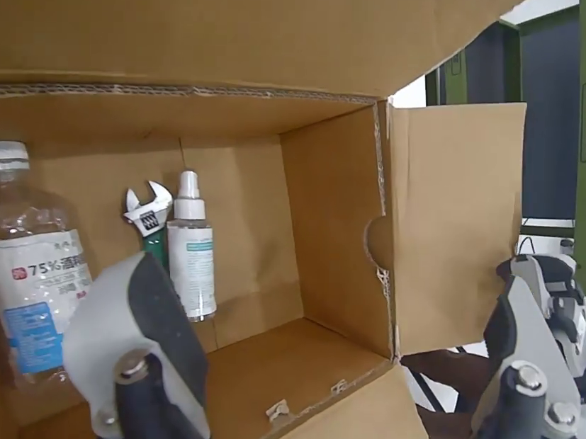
Planning a pinch grasp on the slim white bottle at (189, 229): how wide is it? Report lengths in mm. No need to be exact. Use a full sentence.

The estimated width of the slim white bottle at (189, 229) is 39 mm.

Actual length of the slim white bottle at (189, 229), please. Report lengths in mm. No need to be exact. Use a full sentence.

In real life, the slim white bottle at (189, 229) is about 139 mm long.

Camera distance of the slim white bottle at (189, 229)? Report lengths in mm. No need to be exact. Use a full sentence.

Relative to the camera, the slim white bottle at (189, 229) sits at a depth of 306 mm.

